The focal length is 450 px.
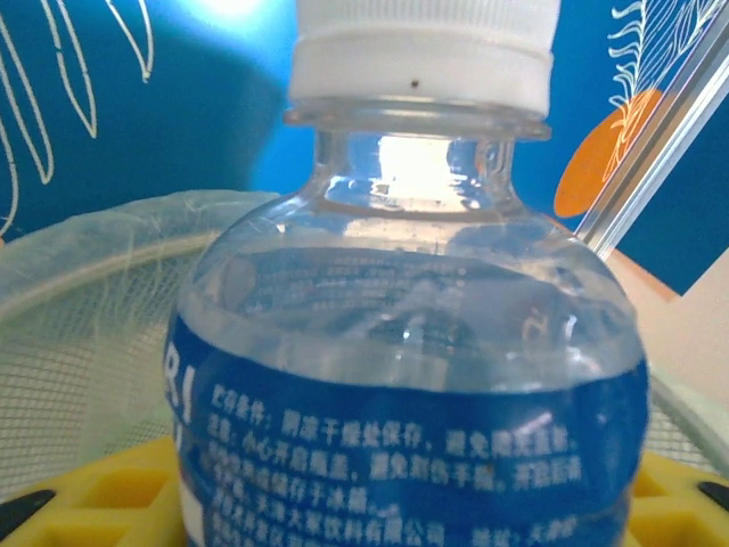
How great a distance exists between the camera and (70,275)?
0.14 meters

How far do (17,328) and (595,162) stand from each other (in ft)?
1.75

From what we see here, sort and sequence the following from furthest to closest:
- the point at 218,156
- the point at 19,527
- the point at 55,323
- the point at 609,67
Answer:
the point at 609,67, the point at 218,156, the point at 55,323, the point at 19,527

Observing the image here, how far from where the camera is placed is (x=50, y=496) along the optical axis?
2.46 inches

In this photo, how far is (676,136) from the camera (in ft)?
1.61

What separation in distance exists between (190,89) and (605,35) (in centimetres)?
33.7

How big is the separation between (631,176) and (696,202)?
7.3cm

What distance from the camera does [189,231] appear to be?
16.7cm

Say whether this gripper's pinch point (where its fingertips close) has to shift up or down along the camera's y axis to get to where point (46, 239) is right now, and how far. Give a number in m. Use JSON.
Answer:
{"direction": "up", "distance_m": 0.045}

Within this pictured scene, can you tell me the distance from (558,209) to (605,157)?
0.242 feet

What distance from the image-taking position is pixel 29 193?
0.733ft

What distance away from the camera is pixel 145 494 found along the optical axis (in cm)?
7.1

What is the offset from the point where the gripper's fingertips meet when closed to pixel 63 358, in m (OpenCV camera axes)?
(-0.100, -0.007, 0.051)

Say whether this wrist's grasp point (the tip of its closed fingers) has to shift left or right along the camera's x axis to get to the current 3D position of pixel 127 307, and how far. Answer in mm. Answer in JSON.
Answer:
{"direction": "left", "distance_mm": 85}

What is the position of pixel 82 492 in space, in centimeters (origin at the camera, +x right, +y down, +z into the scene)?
(-4.0, 3.1, 6.3)

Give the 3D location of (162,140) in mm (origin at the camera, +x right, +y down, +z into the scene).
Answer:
(-109, -71, 240)

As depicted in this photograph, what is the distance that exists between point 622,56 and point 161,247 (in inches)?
16.85

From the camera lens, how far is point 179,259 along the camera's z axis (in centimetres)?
16.5

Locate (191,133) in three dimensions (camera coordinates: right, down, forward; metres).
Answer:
(-0.096, -0.077, 0.246)

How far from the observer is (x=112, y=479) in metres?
0.07

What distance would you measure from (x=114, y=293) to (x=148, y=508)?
111 mm

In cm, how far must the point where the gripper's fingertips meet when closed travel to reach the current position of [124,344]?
11.3

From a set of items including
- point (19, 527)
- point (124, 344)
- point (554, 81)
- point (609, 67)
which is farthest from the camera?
point (609, 67)

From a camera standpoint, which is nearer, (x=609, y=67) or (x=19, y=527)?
(x=19, y=527)

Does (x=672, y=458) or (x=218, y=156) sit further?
(x=218, y=156)

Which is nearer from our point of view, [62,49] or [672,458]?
[672,458]

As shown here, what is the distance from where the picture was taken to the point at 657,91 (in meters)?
0.47
